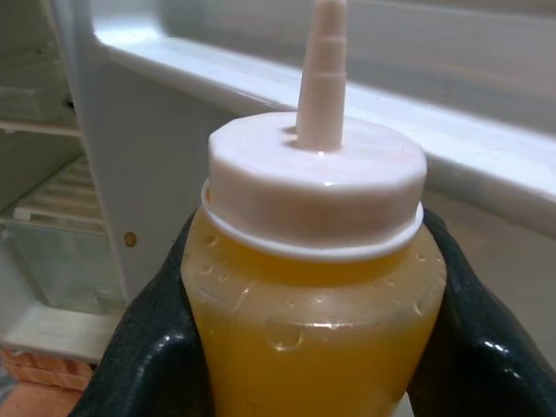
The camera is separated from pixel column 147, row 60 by 188 mm.
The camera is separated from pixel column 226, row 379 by 60 mm.
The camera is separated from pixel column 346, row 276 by 57 mm.
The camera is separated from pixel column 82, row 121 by 233 mm.
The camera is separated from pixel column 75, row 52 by 209 mm.
